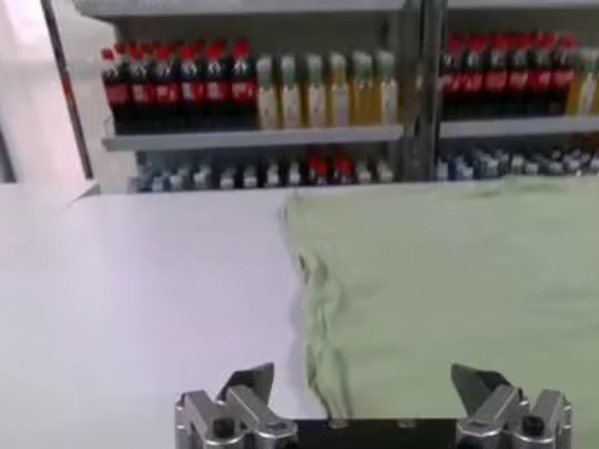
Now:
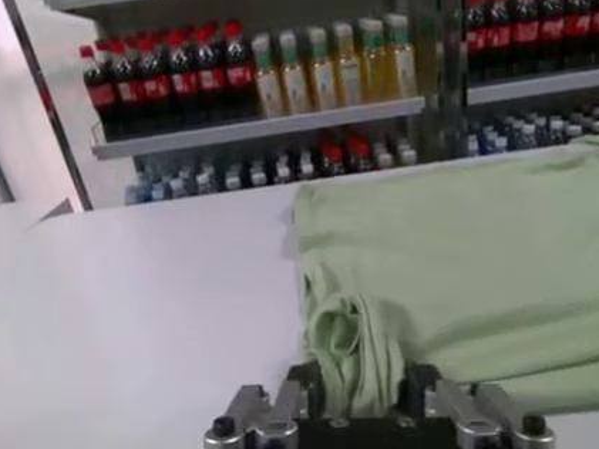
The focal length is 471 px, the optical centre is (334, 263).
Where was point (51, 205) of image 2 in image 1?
[88, 185]
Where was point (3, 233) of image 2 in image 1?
[53, 202]
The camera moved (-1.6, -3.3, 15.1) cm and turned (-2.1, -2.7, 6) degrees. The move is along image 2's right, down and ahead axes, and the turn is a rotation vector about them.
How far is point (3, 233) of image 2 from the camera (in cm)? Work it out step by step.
Same point in image 1: (53, 202)
Lens distortion: small
Without the rotation = (53, 202) rotated by (2.1, 2.7, -6) degrees = (76, 214)
Shift in x = 76 − 3 = 73 px
Pixels from centre = 76 − 334 = -258 px
Depth = (focal length × move right − pixels from centre × move ahead) ÷ shift = (471 × (-1.6) − (-258) × 15.1) ÷ 73 = (-753.6 − (-3895.8)) ÷ 73 = 3142.2 ÷ 73 = 43.0 cm
